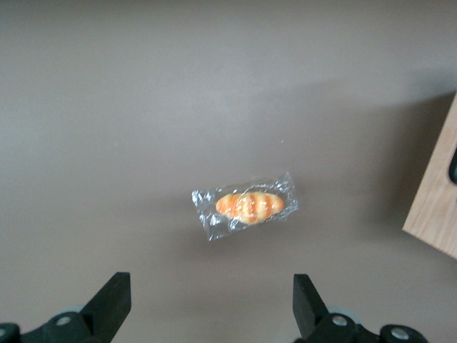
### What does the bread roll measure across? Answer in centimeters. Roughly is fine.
Maybe 6 centimeters.

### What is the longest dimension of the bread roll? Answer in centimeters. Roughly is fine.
I'd say 13 centimeters.

